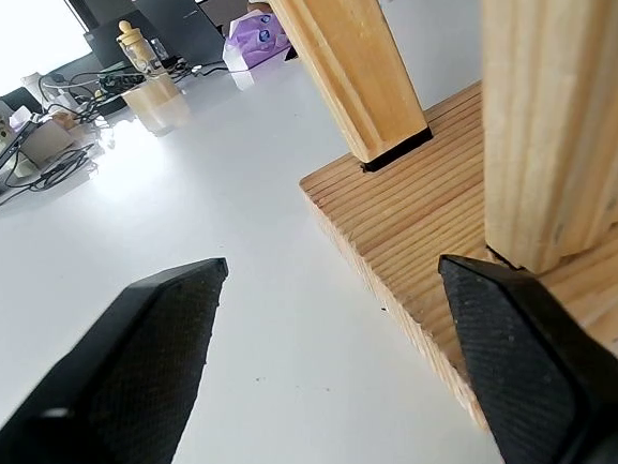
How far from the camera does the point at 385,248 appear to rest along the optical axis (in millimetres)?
126

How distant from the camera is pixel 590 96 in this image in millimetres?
62

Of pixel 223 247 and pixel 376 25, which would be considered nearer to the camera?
pixel 376 25

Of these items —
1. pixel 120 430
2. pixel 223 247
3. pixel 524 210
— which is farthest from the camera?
pixel 223 247

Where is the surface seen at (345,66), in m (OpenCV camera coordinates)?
(0.017, -0.075, 0.151)

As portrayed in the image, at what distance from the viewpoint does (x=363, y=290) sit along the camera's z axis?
0.452 ft

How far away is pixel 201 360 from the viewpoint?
8.2 centimetres

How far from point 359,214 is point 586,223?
0.08m

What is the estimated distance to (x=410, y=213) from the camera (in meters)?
0.14

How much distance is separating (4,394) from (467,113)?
0.29 metres

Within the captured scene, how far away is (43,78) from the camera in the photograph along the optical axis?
3.798ft

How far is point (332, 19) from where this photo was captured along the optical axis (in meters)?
0.14

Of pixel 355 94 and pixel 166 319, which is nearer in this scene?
pixel 166 319

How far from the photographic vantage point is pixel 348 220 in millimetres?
146

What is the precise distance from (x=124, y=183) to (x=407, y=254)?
369 mm

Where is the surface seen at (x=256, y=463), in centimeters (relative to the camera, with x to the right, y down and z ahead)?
(-1.6, 7.2, 9.9)

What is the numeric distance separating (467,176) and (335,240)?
2.59 inches

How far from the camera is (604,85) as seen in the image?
2.37 inches

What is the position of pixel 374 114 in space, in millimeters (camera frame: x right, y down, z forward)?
(32, -58, 161)

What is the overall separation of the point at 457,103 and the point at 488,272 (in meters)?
0.14

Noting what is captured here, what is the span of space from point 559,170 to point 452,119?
0.376 feet

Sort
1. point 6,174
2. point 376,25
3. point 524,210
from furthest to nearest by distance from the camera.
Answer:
1. point 6,174
2. point 376,25
3. point 524,210

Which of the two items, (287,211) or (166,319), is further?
(287,211)
